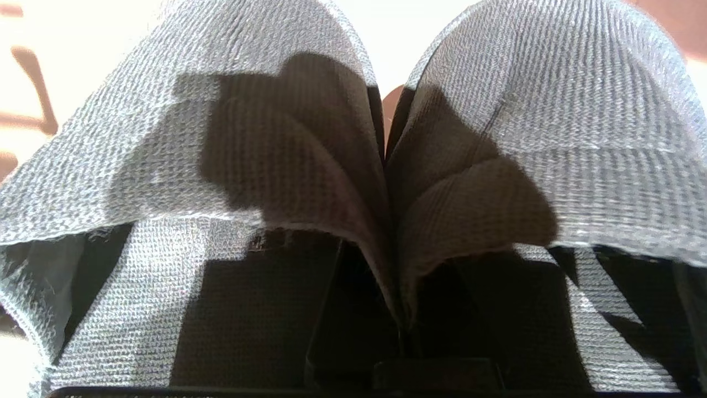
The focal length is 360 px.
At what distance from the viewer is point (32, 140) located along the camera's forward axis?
42.0 cm

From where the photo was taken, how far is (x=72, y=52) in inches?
15.11

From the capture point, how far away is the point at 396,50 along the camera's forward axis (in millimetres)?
386

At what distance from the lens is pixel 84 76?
1.292ft

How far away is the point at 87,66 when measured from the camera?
0.39 meters

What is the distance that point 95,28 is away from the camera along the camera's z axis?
1.229 ft
